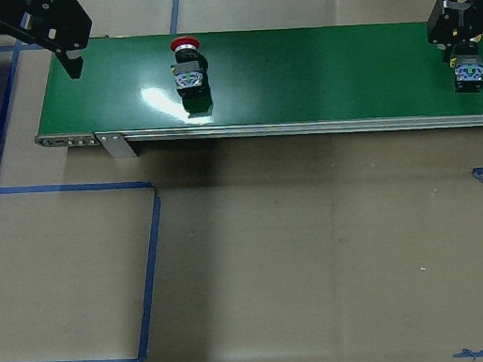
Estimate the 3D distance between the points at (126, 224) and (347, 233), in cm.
29.5
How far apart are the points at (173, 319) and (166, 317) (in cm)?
0.9
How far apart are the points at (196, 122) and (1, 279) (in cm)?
32.5
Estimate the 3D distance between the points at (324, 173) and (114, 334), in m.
0.338
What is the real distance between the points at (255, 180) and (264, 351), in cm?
23.0
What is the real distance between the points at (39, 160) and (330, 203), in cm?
41.3
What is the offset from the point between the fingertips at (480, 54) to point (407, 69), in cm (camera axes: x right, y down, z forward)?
-8.5, 1.0, 4.9
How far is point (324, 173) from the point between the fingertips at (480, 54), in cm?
25.3
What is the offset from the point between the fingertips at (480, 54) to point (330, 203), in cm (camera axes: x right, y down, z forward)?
-18.7, 18.7, 5.0
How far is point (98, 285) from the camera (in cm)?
84.0
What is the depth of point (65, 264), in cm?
85.7
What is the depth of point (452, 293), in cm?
80.9
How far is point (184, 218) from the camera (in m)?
0.870
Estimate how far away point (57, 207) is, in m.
0.895
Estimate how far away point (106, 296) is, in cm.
83.4
